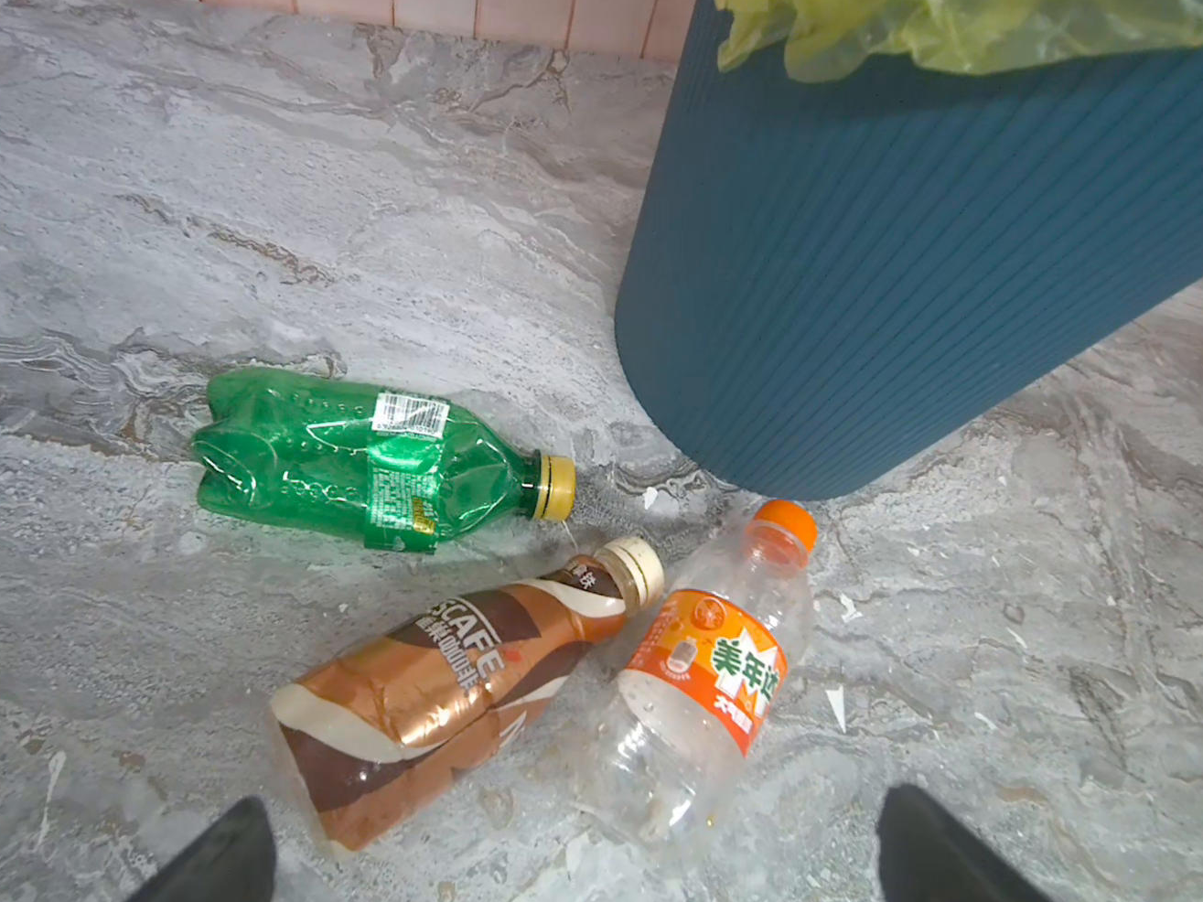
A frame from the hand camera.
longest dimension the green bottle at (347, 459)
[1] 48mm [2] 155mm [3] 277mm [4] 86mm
2
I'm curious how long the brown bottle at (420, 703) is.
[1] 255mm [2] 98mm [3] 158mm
3
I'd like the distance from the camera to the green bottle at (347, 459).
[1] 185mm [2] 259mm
2
